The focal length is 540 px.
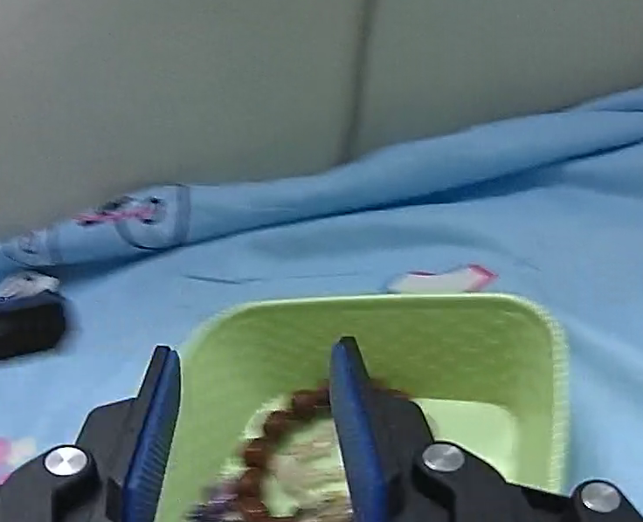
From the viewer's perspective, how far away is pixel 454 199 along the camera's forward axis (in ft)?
1.09

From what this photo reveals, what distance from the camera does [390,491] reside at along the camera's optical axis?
0.08 meters

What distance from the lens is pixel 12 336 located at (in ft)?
0.47

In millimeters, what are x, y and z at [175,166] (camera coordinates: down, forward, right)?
(-74, 405, -114)

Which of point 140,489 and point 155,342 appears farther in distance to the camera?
point 155,342

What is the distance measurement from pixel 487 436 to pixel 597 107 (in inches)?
8.61

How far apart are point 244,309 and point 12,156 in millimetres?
314

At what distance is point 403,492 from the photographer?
3.05 inches

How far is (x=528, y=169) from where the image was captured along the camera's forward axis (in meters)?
0.31

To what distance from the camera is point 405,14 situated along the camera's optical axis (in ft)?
1.02

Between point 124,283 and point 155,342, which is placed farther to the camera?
point 124,283

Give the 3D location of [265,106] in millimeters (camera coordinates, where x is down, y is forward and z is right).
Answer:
(-108, 364, -38)

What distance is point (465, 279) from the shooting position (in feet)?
0.92

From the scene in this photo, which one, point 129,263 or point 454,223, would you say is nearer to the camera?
point 454,223

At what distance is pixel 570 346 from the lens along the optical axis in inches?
8.79

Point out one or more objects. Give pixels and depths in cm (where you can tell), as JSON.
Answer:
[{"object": "brown bead bracelet", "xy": [273, 436]}, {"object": "light green tray", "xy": [378, 304], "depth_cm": 22.5}]

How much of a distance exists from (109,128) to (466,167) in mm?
269
